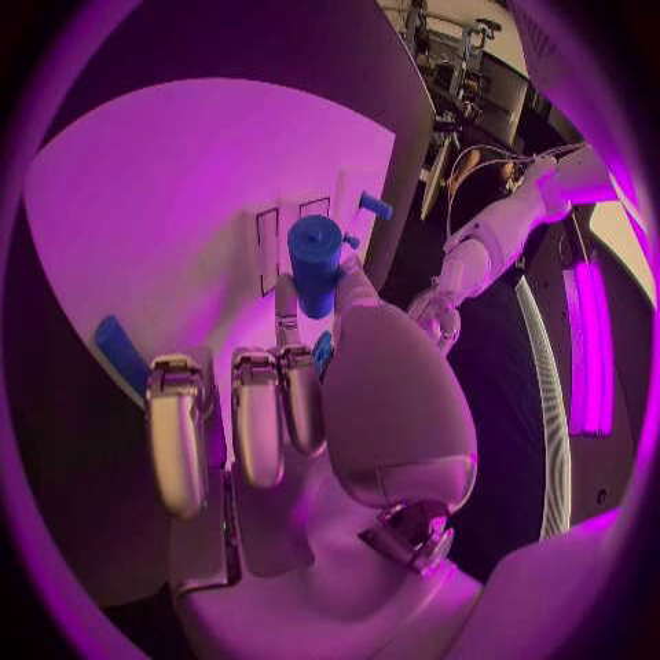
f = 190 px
Camera-to-surface at (432, 304) range? Reply in plain English.
I'd say 34.0 cm.
Which is more close to camera, the surface at (453, 266) or the surface at (263, 271)? Reply in plain English.
The closer one is the surface at (263, 271).
please estimate depth for the surface at (222, 205)
Reply in plain English.
It's roughly 9.3 cm from the lens.
Estimate the distance from the camera to the surface at (349, 182). Reply in plain English.
Roughly 19.2 cm from the viewpoint.
camera to the surface at (211, 337) distance pls
Reply in plain English.
12.9 cm.
How far into the scene is the surface at (476, 264), counting from the camera? Reply in plain English.
The surface at (476, 264) sits about 28.9 cm away.
